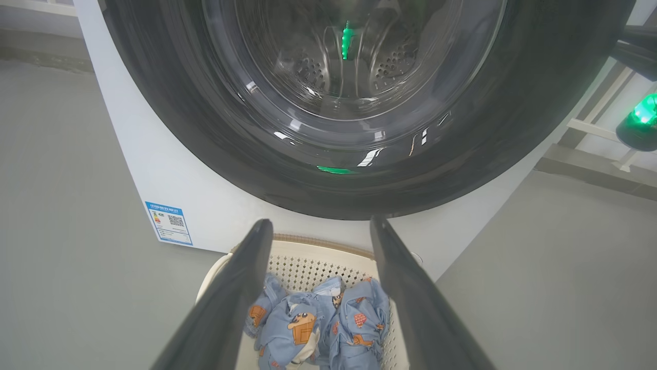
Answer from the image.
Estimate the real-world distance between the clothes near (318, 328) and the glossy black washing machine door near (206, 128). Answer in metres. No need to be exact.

0.33 metres

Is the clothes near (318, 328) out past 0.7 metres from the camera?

nope

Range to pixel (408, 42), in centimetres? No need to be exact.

That's 29 centimetres.

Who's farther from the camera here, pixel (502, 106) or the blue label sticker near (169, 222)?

The blue label sticker near (169, 222) lies farther out.

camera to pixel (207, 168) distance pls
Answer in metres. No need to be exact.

Maybe 0.38 metres.

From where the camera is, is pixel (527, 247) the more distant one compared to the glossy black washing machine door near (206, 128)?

yep

